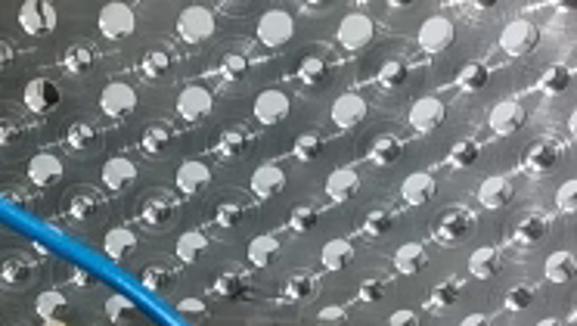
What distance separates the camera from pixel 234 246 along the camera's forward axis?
25.4 cm

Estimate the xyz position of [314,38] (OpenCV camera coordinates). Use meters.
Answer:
(0.006, -0.031, 0.239)

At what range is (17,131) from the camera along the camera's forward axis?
0.24 m

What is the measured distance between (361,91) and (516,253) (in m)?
0.06

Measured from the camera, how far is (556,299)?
25.8cm

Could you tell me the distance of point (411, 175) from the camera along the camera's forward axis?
0.25m

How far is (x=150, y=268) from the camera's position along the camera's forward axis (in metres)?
0.26

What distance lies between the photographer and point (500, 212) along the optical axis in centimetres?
25.2

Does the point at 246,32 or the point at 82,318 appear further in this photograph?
the point at 82,318

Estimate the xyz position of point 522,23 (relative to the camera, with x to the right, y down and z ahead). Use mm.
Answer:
(57, -34, 238)

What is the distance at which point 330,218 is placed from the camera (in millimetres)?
252

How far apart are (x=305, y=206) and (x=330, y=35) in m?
0.04

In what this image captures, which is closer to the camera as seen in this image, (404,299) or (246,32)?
(246,32)

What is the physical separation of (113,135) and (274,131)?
0.04 meters

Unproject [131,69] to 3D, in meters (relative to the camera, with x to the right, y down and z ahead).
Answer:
(-0.040, -0.024, 0.241)

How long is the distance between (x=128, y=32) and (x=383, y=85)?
6.6cm

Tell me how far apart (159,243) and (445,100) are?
0.09m

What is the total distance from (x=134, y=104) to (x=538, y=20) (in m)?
0.10

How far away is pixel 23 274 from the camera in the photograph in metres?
0.26

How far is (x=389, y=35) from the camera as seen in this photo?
239mm
